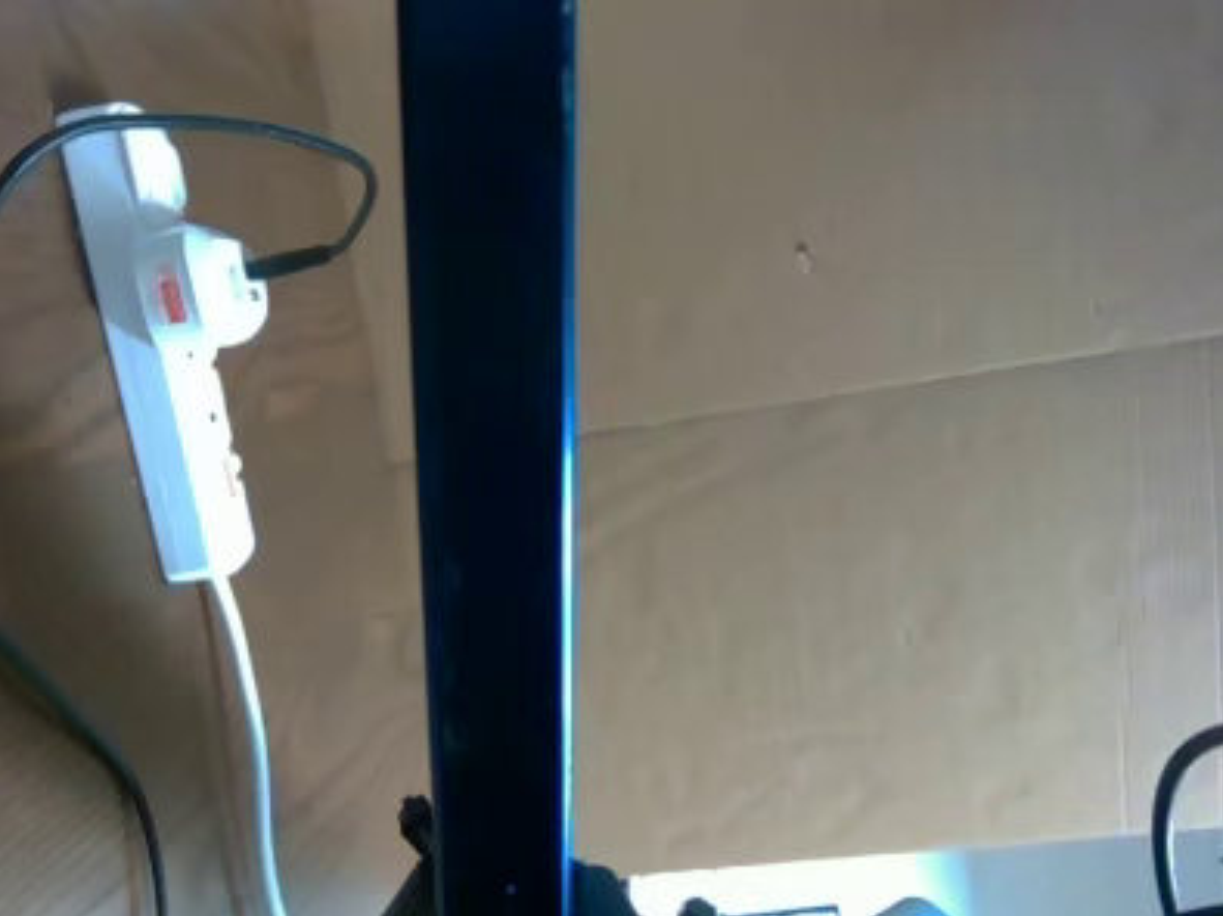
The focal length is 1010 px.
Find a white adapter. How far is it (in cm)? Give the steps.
Pixel: (184, 305)
Edges: (140, 132), (245, 560)
Apparent size = sqrt((245 - 140)^2 + (560 - 132)^2) = 441 px
Physical size ≈ 19.4 cm
Distance from the camera = focal length * physical size / apparent size = 1010 * 19.4 / 441 = 44.4 cm
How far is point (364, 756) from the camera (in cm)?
71.8
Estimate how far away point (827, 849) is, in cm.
91.7
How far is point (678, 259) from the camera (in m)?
0.834
